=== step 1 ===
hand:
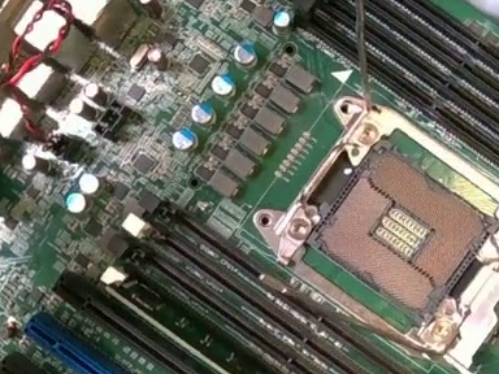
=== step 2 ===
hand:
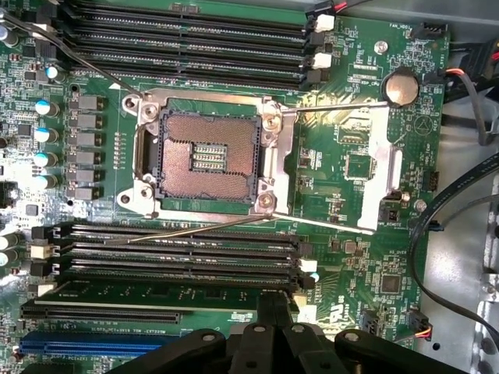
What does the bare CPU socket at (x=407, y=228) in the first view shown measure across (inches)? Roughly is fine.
Maybe 2 inches.
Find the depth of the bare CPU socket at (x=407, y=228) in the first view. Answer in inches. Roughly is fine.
8 inches.
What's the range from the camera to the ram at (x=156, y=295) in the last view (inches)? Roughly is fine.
I'd estimate 7 inches.
